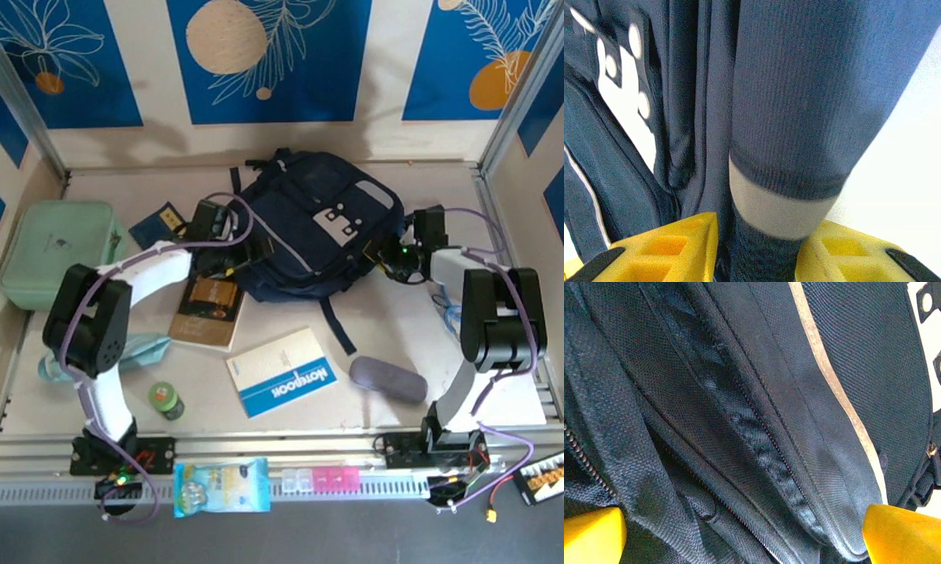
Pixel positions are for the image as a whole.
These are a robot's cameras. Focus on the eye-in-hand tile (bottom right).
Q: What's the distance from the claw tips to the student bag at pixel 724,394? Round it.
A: It's 5 cm.
